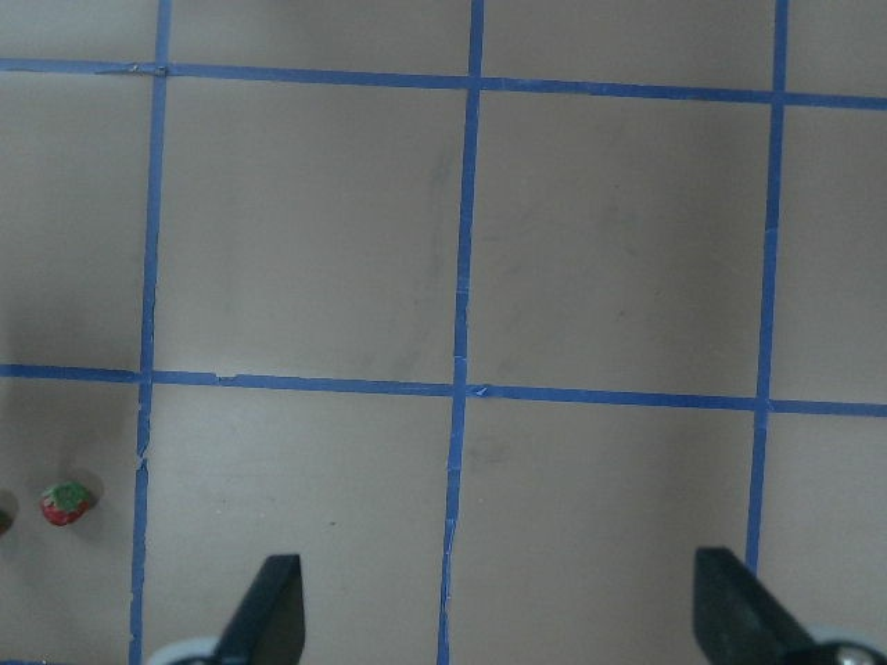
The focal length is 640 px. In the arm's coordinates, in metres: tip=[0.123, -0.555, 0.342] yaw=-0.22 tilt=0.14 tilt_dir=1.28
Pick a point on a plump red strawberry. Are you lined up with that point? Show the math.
Plump red strawberry: at (65, 502)
Going straight down, the gripper lands at: (462, 425)
Error right in the picture ≈ -0.297 m
Error up in the picture ≈ -0.050 m
Picture right, in the arm's axes = (cos(yaw), sin(yaw)) = (cos(-0.22), sin(-0.22)) = (0.976, -0.218)
Picture up, in the arm's axes = (-sin(yaw), cos(yaw)) = (0.218, 0.976)
Move = error right · picture right + error up · picture up = -0.297 · (0.976, -0.218) + (-0.050) · (0.218, 0.976) = (-0.301, 0.016) m
Target = tip + move = (0.123, -0.555) + (-0.301, 0.016) = (-0.178, -0.539) m
Length of the move = √((-0.301)² + 0.016²) = 0.301 m
Lined up (within 0.02 m)? 0.301 ≥ 0.02, so no
